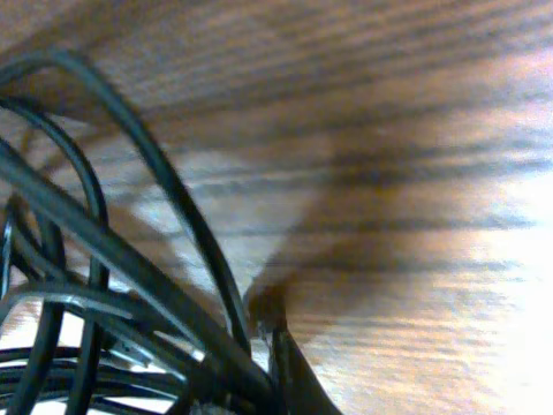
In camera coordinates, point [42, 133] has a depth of 0.092 m.
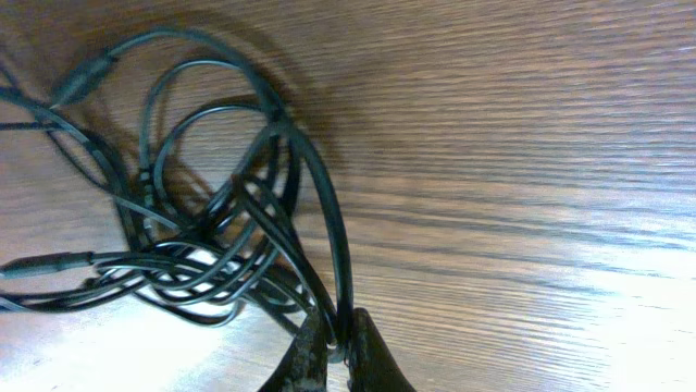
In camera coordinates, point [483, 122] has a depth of 0.114 m.
